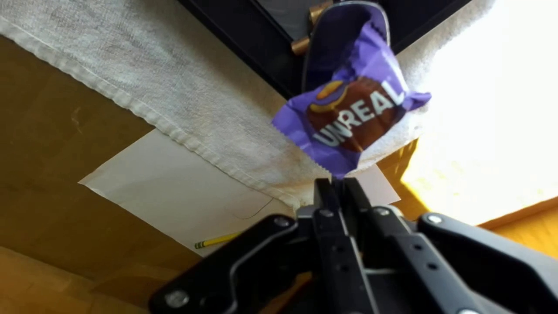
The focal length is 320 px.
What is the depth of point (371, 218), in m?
0.123
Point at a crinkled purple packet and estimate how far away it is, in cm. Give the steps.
Pixel: (338, 117)
Edges: (305, 151), (396, 61)
Size in pixels = √((396 − 305)² + (151 − 61)²) = 128 px
True size ≈ 5.4 cm
Distance = focal length × true size / size in pixels = 320 × 5.4 / 128 = 13.5 cm
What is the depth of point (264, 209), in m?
0.381
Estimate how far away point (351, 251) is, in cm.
9.5
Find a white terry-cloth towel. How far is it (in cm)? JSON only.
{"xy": [132, 46], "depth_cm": 24.1}
